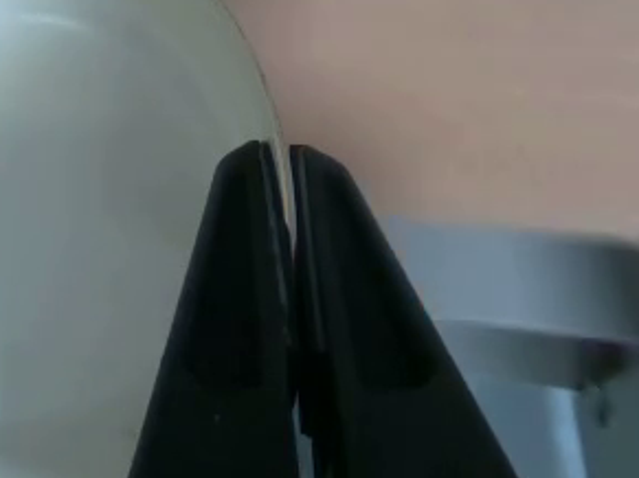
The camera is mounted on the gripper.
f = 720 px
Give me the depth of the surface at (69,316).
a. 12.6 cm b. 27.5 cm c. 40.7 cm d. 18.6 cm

d. 18.6 cm

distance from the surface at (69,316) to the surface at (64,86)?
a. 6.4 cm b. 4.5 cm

a. 6.4 cm

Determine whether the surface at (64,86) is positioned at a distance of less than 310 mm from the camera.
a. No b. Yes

b. Yes

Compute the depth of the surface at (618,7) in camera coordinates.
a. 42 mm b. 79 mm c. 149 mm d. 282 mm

d. 282 mm

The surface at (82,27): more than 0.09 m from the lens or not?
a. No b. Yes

b. Yes

